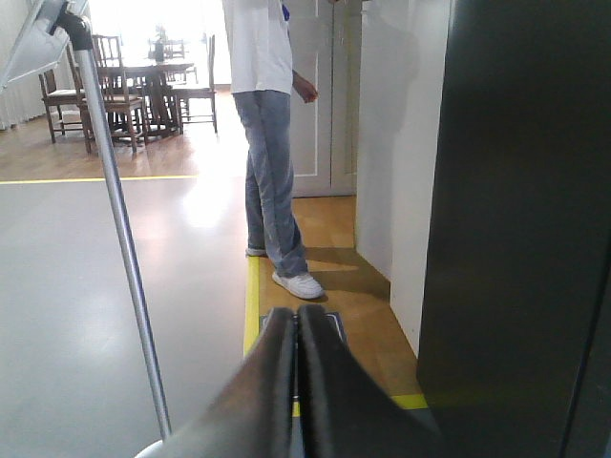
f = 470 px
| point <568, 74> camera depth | 68cm |
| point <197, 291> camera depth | 201cm |
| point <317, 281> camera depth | 195cm |
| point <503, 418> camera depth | 90cm |
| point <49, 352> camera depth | 166cm |
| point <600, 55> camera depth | 61cm |
